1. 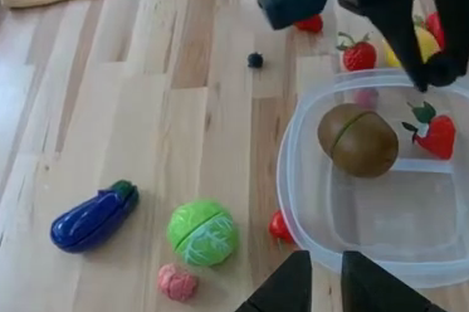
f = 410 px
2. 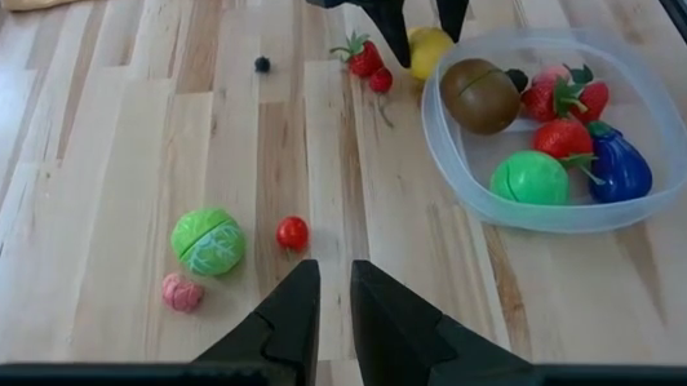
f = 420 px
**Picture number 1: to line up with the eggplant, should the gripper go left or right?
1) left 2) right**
1

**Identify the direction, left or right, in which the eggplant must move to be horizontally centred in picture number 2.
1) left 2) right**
1

